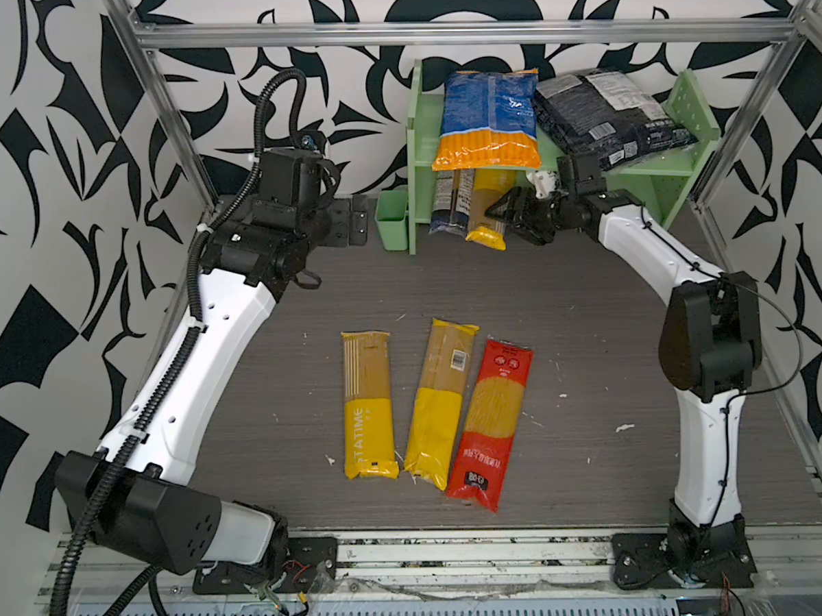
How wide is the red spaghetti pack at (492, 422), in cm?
8.8
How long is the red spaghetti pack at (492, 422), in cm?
28.1
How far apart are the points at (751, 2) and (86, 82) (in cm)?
115.0
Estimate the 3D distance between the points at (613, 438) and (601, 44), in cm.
72.6
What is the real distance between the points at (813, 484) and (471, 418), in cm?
55.5
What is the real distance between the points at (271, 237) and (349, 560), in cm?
53.6
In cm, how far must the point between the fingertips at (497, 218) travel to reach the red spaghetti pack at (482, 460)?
42.1
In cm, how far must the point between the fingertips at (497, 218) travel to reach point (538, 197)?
10.3
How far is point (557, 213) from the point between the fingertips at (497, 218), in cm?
14.5
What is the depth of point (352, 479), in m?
0.82
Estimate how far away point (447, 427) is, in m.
0.86
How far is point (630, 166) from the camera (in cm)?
88.2
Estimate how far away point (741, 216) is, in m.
1.12
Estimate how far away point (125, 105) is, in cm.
99.2
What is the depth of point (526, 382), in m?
0.93
